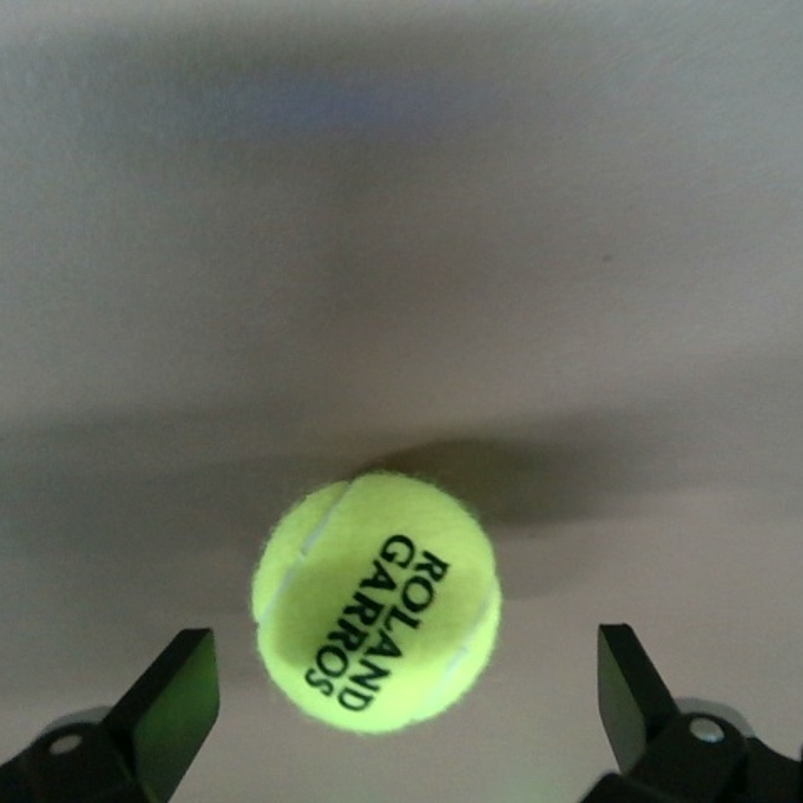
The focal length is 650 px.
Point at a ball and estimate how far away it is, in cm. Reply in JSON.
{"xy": [377, 599], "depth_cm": 15.9}
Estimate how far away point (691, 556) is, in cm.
21.7
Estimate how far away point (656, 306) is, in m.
0.171
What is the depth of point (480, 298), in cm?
17.1
